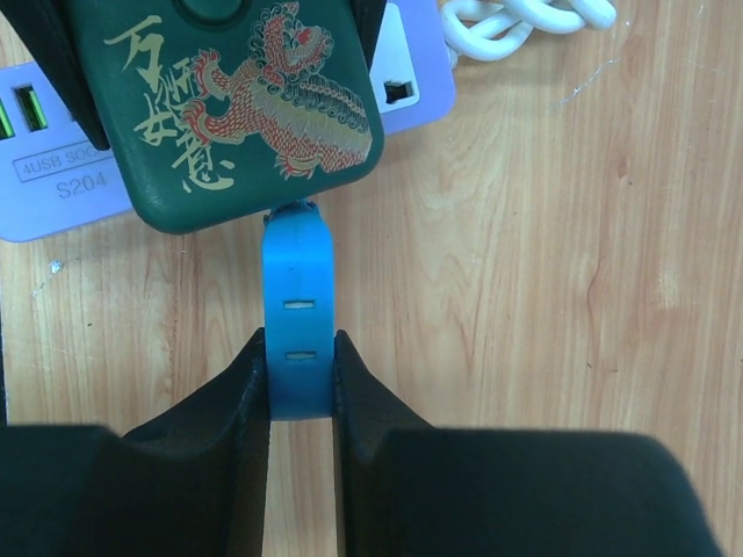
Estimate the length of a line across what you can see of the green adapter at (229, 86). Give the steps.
True size ≈ 5.5 cm
Edges: (102, 123), (361, 49)
Apparent size = √((361 - 102)² + (123 - 49)²) = 269 px
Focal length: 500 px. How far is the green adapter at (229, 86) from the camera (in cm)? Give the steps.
Depth = focal length × true size / apparent size = 500 × 5.5 / 269 = 10.2 cm
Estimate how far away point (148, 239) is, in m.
0.19
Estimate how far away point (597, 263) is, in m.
0.23
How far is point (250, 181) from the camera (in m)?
0.10
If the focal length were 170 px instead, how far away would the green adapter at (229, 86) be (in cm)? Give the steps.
Depth = focal length × true size / apparent size = 170 × 5.5 / 269 = 3.5 cm
